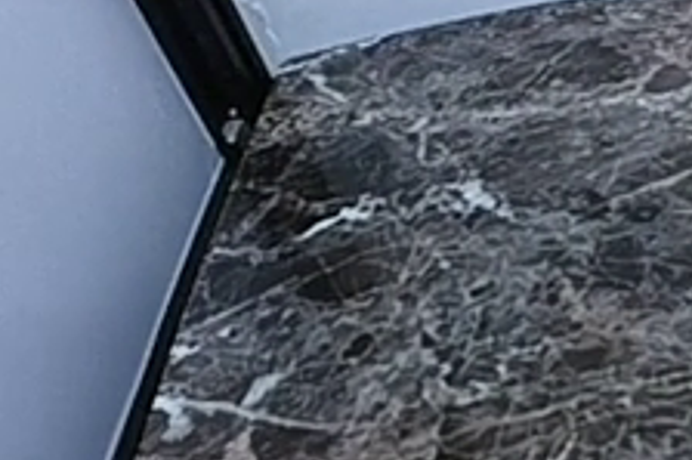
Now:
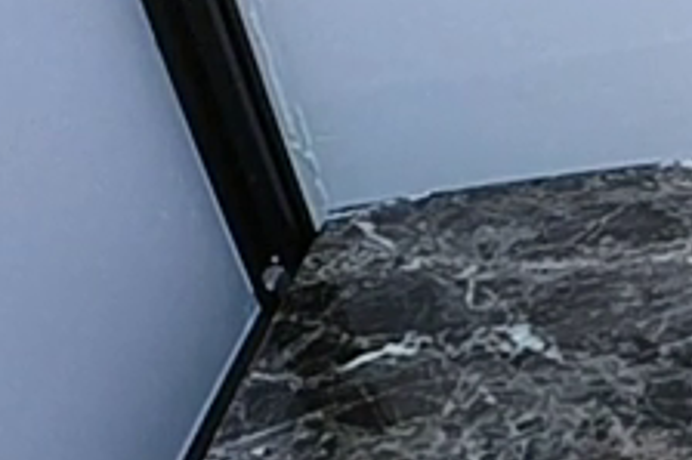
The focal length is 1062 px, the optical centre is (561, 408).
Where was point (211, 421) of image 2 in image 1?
[177, 302]
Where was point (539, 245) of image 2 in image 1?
[488, 91]
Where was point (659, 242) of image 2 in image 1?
[609, 83]
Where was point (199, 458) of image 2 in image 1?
[168, 343]
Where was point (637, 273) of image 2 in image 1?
[587, 118]
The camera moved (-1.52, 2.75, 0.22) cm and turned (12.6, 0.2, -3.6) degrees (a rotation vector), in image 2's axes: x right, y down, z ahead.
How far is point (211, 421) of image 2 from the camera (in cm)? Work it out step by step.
In image 1: (177, 302)
Lens distortion: too large to triangulate
Depth by eye ≈ 36.9 cm
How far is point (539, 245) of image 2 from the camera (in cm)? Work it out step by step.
In image 1: (488, 91)
Lens distortion: too large to triangulate
Depth by eye ≈ 39.1 cm
